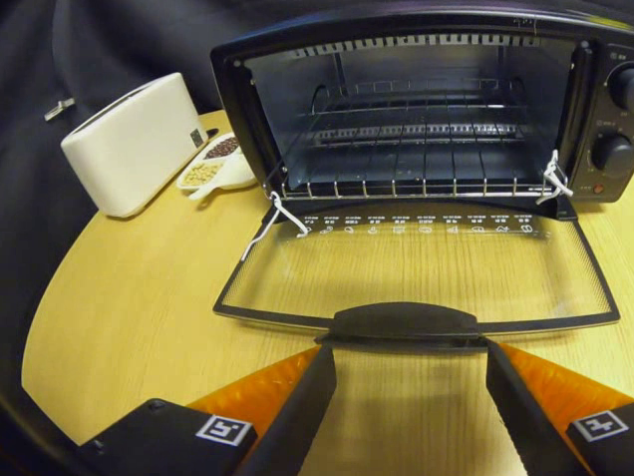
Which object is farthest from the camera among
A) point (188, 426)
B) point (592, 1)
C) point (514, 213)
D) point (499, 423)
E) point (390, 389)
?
point (592, 1)

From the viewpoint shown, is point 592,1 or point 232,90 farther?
point 592,1

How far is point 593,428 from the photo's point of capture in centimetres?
4.8

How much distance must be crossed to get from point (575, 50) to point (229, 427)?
0.925 ft

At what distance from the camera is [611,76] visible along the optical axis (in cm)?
12.2

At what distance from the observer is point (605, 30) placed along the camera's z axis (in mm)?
100

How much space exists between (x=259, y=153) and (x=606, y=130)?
283 mm

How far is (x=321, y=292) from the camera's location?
0.860 ft

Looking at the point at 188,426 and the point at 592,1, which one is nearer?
the point at 188,426

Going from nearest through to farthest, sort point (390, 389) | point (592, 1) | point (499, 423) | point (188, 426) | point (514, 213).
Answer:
point (188, 426), point (499, 423), point (390, 389), point (514, 213), point (592, 1)

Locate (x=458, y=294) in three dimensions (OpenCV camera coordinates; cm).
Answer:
(10.1, 5.0, 22.1)

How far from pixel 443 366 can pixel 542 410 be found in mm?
126

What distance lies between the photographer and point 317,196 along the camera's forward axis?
0.29 metres

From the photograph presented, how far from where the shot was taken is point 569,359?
6.18 inches

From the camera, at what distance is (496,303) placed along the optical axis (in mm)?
204

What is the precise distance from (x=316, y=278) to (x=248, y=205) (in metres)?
0.17

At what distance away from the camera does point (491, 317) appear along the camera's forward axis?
19.8cm

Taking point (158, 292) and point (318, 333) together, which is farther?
point (158, 292)

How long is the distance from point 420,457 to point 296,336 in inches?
5.34

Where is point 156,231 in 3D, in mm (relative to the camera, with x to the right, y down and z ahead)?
(-229, -7, 419)

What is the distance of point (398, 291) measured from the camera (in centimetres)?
24.1

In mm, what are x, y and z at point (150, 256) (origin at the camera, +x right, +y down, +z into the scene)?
(-218, 30, 380)

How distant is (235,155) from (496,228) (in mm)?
377
